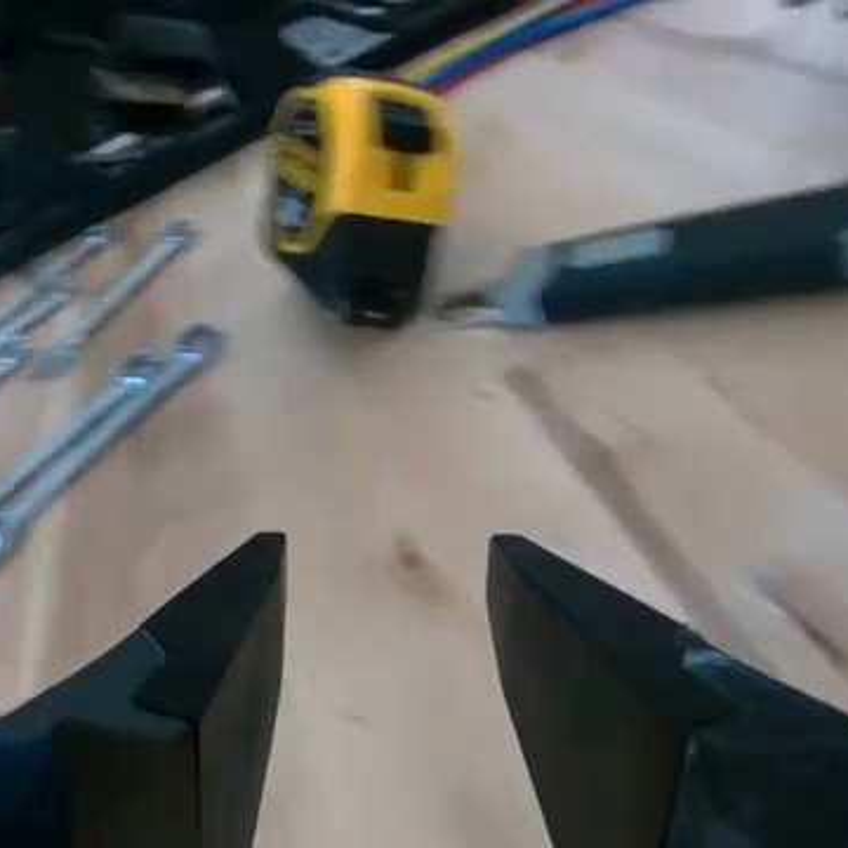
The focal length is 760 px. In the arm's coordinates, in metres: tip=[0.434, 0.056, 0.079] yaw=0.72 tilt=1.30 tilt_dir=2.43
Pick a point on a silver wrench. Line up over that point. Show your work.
Silver wrench: pixel (135, 375)
Spot straight below the gripper: (544, 798)
Gap right in the image: about -0.129 m
Gap up in the image: about 0.201 m
Image right, in the arm's axes = (cos(yaw), sin(yaw)) = (cos(0.72), sin(0.72)) = (0.752, 0.659)
Image up, in the arm's axes = (-sin(yaw), cos(yaw)) = (-0.659, 0.752)
Move = gap right * image right + gap up * image up = -0.129 * (0.752, 0.659) + 0.201 * (-0.659, 0.752) = (-0.229, 0.066) m
Goal = tip + move = (0.434, 0.056) + (-0.229, 0.066) = (0.205, 0.122) m
Distance to move = sqrt((-0.229)^2 + 0.066^2) = 0.238 m
Lined up already (within 0.02 m)? 0.238 >= 0.02, so no
